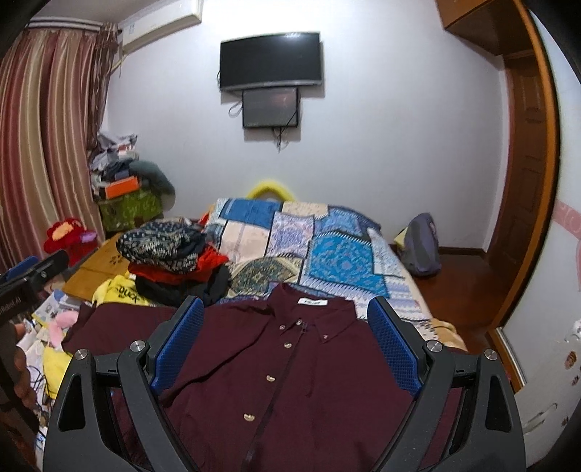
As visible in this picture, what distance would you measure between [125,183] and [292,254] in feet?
4.428

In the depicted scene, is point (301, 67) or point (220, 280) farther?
point (301, 67)

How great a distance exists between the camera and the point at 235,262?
2.454 ft

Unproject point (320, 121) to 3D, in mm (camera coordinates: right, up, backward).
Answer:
(243, 806, -1350)

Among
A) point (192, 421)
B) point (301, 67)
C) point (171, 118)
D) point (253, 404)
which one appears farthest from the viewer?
point (171, 118)

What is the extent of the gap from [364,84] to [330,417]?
66.14 inches

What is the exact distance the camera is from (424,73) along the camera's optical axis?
40.82 inches

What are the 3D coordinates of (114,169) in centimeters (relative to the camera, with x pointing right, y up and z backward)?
(-123.9, 52.3, -123.5)

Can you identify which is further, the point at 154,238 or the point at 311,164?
the point at 311,164

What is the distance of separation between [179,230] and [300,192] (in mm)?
1133

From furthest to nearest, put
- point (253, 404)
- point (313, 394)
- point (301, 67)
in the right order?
point (301, 67) → point (313, 394) → point (253, 404)

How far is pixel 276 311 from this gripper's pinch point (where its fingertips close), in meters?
0.323

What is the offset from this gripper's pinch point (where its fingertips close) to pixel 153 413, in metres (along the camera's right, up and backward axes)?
(-0.038, -0.012, 0.088)

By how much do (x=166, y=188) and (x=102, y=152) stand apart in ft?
2.499

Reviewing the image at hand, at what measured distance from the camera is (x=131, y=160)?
135.7cm

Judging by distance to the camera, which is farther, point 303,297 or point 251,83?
point 251,83

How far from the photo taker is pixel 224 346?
1.135 feet

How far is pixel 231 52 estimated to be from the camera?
111.2cm

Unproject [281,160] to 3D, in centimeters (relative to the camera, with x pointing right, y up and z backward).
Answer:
(-1.5, 56.8, -150.8)

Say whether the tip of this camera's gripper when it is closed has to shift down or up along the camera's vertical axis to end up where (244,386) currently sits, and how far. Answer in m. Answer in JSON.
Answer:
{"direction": "down", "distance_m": 0.165}

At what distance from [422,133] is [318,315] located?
1.550 meters

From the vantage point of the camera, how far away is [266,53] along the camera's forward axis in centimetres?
110.4

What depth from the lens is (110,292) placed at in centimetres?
49.4

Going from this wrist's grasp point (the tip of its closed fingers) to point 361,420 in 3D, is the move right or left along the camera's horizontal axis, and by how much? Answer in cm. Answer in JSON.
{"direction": "right", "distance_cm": 10.0}

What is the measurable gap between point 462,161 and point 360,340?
1750 millimetres

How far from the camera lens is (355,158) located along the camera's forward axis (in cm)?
143.4

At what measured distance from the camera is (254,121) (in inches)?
52.67
